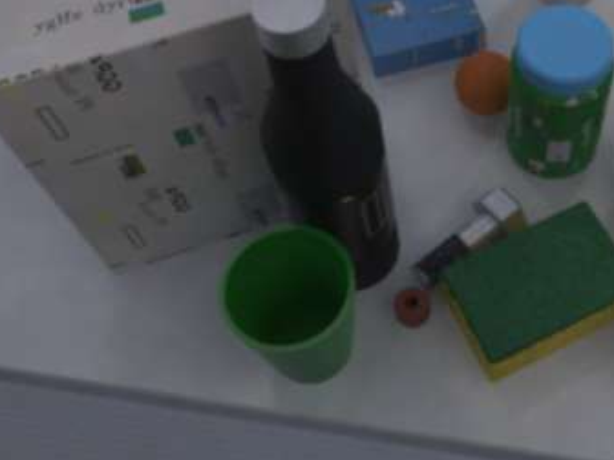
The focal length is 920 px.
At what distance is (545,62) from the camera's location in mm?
488

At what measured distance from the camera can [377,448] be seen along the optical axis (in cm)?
118.6

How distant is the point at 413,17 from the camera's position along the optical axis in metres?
0.621

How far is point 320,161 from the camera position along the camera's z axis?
17.14 inches
